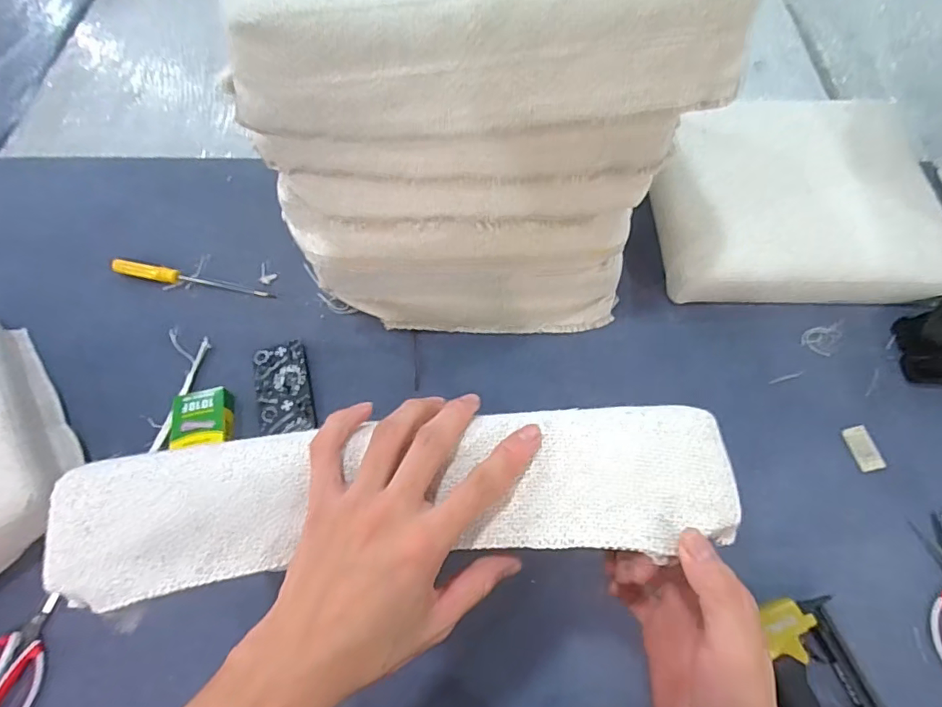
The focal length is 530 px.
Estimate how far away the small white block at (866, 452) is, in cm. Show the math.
Endpoints: (851, 426), (875, 471)
Actual size ≈ 7.2 cm
Size in the image = √((875 − 851)² + (471 − 426)²) = 51 px
Depth = focal length × actual size / size in the image = 530 × 7.2 / 51 = 74.8 cm
